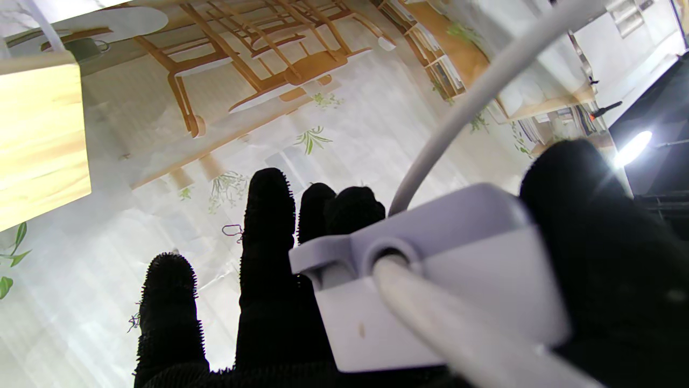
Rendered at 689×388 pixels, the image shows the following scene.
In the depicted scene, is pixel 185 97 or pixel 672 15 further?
pixel 672 15

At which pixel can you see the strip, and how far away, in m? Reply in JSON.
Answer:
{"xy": [442, 280], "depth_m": 0.057}

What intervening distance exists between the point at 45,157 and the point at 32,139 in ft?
0.116

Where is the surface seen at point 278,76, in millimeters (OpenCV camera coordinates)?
(-135, -276, 673)

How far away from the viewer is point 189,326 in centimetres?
11.0

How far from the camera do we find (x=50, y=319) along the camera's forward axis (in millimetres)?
444

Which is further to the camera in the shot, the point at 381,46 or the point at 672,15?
the point at 672,15

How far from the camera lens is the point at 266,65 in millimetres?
674

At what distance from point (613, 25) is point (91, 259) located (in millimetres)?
3083

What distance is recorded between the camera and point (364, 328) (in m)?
0.065

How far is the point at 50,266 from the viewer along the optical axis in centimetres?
45.7

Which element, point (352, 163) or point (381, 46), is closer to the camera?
point (352, 163)

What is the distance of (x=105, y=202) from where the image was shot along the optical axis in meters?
0.500

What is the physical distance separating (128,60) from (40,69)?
0.578 meters

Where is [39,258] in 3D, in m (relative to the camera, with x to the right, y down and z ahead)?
(-0.469, 0.097, 0.455)

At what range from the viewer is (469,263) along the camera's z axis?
5.5cm

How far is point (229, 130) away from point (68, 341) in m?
0.435

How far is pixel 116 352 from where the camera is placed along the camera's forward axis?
1.515 feet
